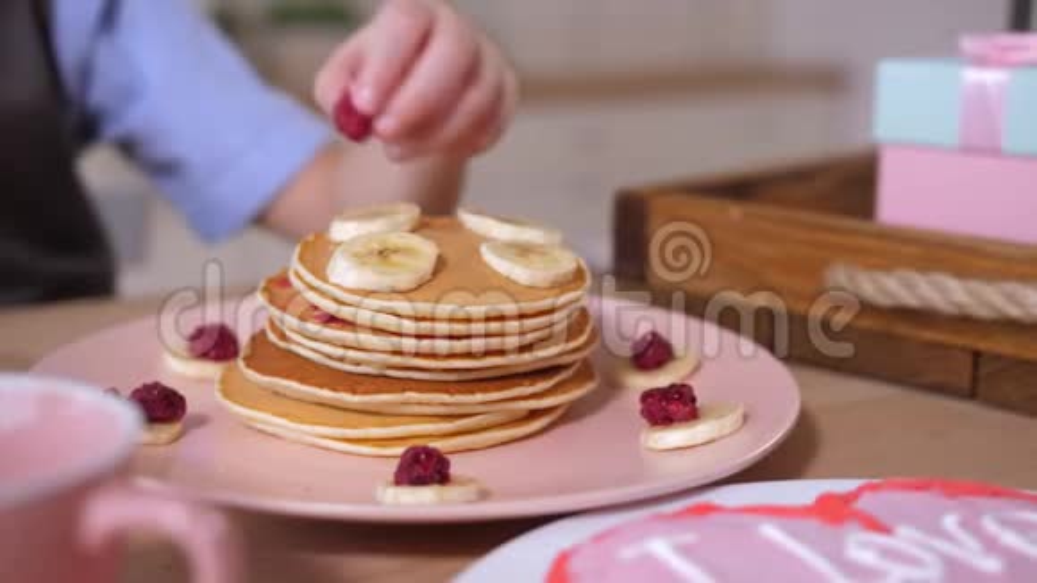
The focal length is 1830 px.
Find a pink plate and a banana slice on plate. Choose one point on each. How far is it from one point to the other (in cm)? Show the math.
Pink plate: pixel (508, 471), depth ≈ 60.3 cm
Banana slice on plate: pixel (383, 261), depth ≈ 63.7 cm
Gap across the image ≈ 8.2 cm
Depth gap = 63.7 - 60.3 = 3.4 cm
Total distance = √(gap across the image² + depth gap²) = √(8.2² + 3.4²) = 8.9 cm
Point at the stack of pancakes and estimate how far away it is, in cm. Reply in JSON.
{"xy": [412, 353], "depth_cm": 62.3}
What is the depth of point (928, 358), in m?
0.739
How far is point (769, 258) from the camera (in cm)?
81.5
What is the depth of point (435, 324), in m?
0.620
